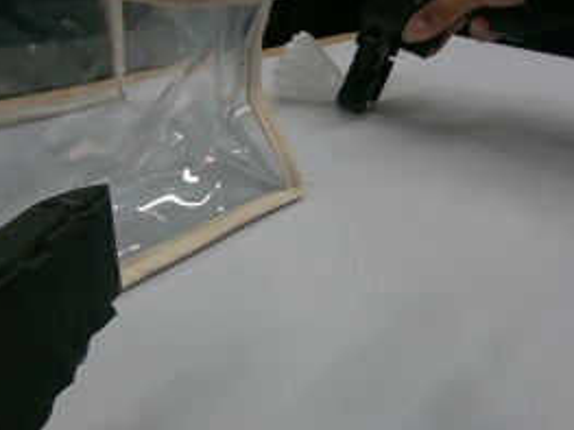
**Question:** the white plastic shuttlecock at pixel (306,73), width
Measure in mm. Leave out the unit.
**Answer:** 52

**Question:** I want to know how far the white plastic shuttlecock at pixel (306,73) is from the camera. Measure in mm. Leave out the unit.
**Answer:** 420

